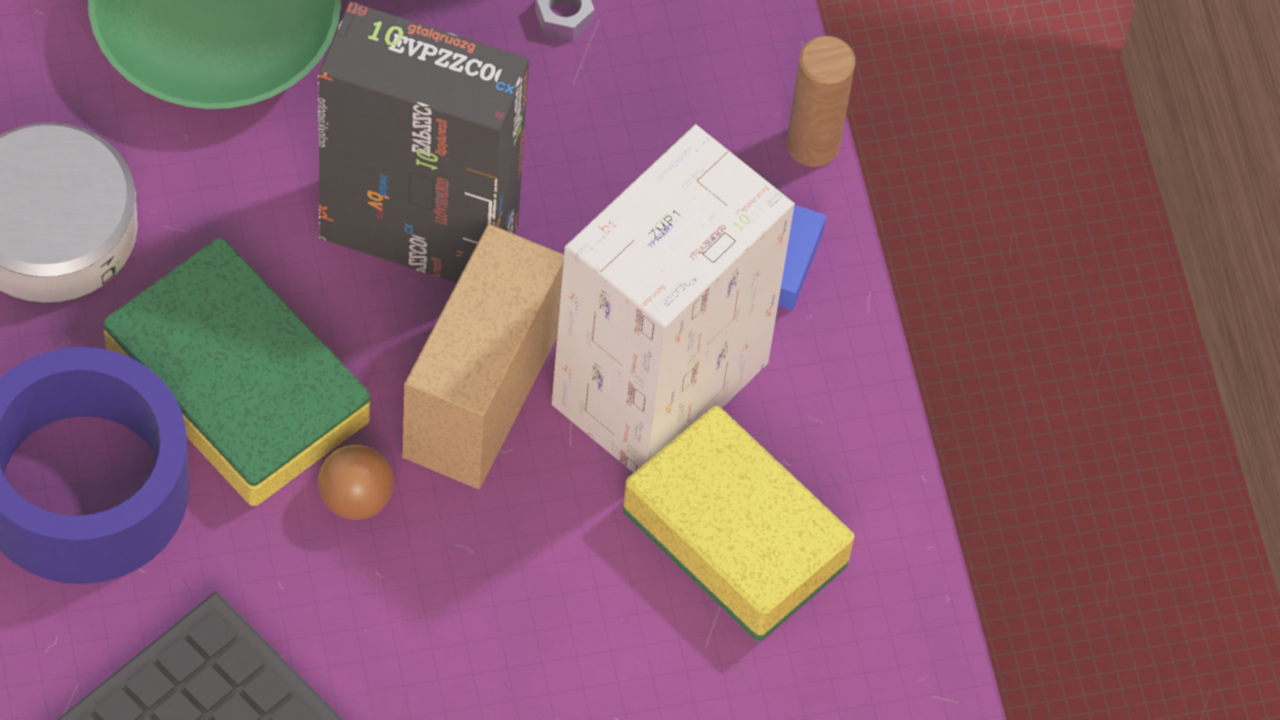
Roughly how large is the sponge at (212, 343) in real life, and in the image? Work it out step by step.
True size ~ 11.7 cm
Endpoints: (155, 282), (318, 458)
Apparent size = sqrt((318 - 155)**2 + (458 - 282)**2) = 240 px
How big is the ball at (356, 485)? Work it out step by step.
True size ~ 3.5 cm
Endpoints: (356, 445), (356, 519)
Apparent size = 519 - 445 = 74 px
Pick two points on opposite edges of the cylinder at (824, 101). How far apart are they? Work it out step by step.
True size ~ 2.6 cm
Endpoints: (793, 96), (847, 105)
Apparent size = sqrt((847 - 793)**2 + (105 - 96)**2) = 55 px
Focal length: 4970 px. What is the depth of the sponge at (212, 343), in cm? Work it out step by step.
Distance = focal length * true size / apparent size = 4970 * 11.7 / 240 = 242.3 cm
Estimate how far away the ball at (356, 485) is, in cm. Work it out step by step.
Distance = focal length * true size / apparent size = 4970 * 3.5 / 74 = 235.1 cm
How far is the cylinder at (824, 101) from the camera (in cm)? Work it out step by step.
Distance = focal length * true size / apparent size = 4970 * 2.6 / 55 = 234.9 cm
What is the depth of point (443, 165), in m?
2.32
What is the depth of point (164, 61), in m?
2.46
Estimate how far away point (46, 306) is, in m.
2.40
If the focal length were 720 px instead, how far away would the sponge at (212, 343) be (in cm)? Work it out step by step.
Distance = focal length * true size / apparent size = 720 * 11.7 / 240 = 35.1 cm
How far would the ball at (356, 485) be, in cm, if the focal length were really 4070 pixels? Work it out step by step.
Distance = focal length * true size / apparent size = 4070 * 3.5 / 74 = 192.5 cm
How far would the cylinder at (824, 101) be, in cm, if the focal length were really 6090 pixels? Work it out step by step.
Distance = focal length * true size / apparent size = 6090 * 2.6 / 55 = 287.9 cm
